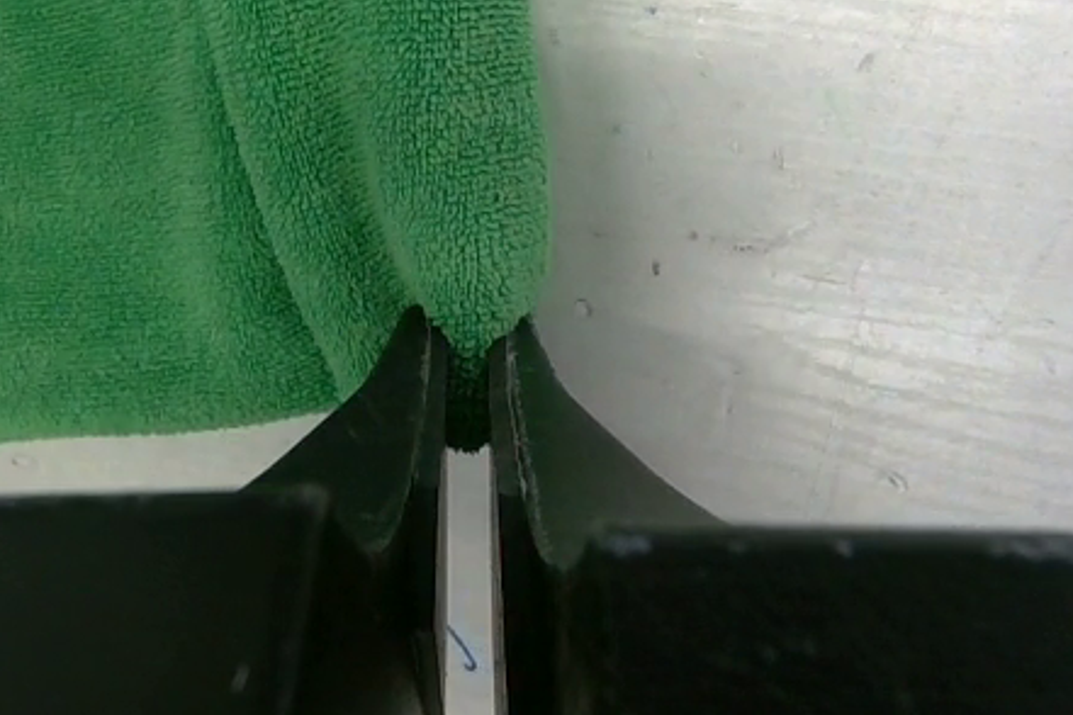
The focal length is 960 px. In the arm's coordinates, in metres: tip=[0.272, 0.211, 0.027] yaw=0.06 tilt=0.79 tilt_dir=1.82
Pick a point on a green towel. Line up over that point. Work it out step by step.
Green towel: at (110, 59)
Spot straight below the gripper: (486, 316)
Offset right in the picture: about -0.064 m
Offset up in the picture: about 0.044 m
Picture right, in the arm's axes = (cos(yaw), sin(yaw)) = (cos(0.06), sin(0.06)) = (0.998, 0.060)
Picture up, in the arm's axes = (-sin(yaw), cos(yaw)) = (-0.060, 0.998)
Move = offset right * picture right + offset up * picture up = -0.064 * (0.998, 0.060) + 0.044 * (-0.060, 0.998) = (-0.067, 0.040) m
Goal = tip + move = (0.272, 0.211) + (-0.067, 0.040) = (0.205, 0.251) m
Distance to move = sqrt((-0.067)^2 + 0.040^2) = 0.078 m
Lined up before moving (within 0.02 m)? 0.078 >= 0.02, so no
